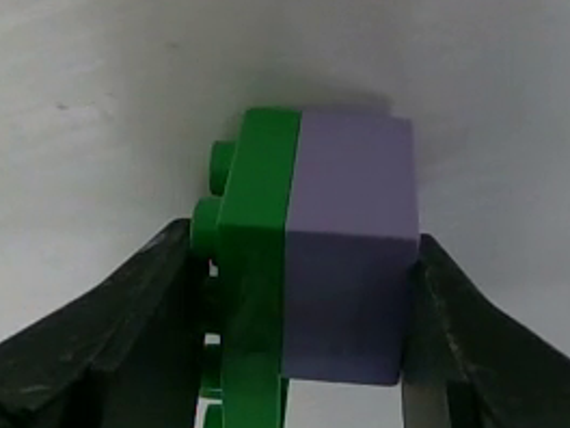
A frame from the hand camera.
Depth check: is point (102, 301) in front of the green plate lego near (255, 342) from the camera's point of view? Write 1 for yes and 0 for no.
1
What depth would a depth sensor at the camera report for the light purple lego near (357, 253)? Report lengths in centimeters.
About 12.2 centimeters.
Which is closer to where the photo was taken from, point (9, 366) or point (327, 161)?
Point (9, 366) is nearer the lens.
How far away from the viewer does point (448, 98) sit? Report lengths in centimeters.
Close to 14.7 centimeters.
